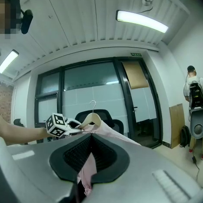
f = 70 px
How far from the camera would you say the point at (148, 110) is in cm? Roughly 146 centimetres
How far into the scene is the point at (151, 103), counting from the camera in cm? Roughly 150 centimetres
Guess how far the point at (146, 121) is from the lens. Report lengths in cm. Roughly 144 centimetres
